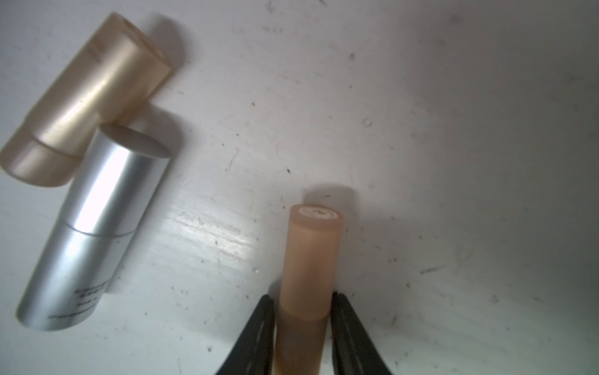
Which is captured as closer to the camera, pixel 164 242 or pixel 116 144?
pixel 116 144

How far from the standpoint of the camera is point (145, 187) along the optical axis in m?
0.076

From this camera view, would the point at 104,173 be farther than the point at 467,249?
No

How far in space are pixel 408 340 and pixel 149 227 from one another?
126 mm

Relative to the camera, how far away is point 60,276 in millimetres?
76

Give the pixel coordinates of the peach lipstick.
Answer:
[311, 256]

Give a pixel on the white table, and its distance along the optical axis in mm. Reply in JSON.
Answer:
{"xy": [453, 146], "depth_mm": 86}

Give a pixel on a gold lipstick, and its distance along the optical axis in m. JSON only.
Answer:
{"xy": [88, 94], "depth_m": 0.070}

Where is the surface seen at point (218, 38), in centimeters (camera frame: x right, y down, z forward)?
(-3.2, -5.3, 8.1)

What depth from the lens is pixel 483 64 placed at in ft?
0.270

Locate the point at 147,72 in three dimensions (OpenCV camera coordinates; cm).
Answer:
(-5.3, -3.6, 7.2)

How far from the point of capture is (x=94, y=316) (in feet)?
0.319

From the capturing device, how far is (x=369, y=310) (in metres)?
0.097

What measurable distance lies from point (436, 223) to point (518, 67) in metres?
0.065

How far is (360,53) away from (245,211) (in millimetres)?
75

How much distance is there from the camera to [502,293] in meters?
0.094

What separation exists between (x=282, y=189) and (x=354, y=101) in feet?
0.145

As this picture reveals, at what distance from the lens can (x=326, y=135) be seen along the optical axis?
0.282 feet

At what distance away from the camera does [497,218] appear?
0.295ft

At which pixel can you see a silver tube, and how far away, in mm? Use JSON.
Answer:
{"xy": [94, 227], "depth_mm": 74}
